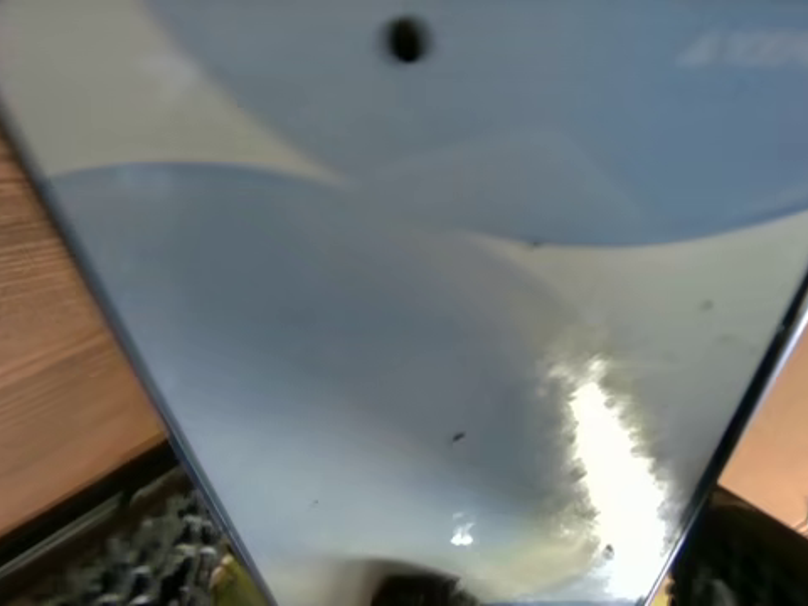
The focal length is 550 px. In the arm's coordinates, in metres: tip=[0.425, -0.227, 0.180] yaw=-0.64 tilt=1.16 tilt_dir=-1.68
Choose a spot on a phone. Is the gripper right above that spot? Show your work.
Phone: pixel (458, 224)
Going straight down, the gripper lands at: (448, 497)
Offset right in the image ≈ 0.027 m
Offset up in the image ≈ 0.043 m
Image right, in the arm's axes = (cos(yaw), sin(yaw)) = (cos(-0.64), sin(-0.64)) = (0.802, -0.597)
Image up, in the arm's axes = (-sin(yaw), cos(yaw)) = (0.597, 0.802)
Move = offset right · image right + offset up · image up = 0.027 · (0.802, -0.597) + 0.043 · (0.597, 0.802) = (0.047, 0.018) m
Goal = tip + move = (0.425, -0.227) + (0.047, 0.018) = (0.472, -0.209) m
Distance to move = √(0.047² + 0.018²) = 0.050 m
Lined up (within 0.02 m)? 0.050 ≥ 0.02, so no
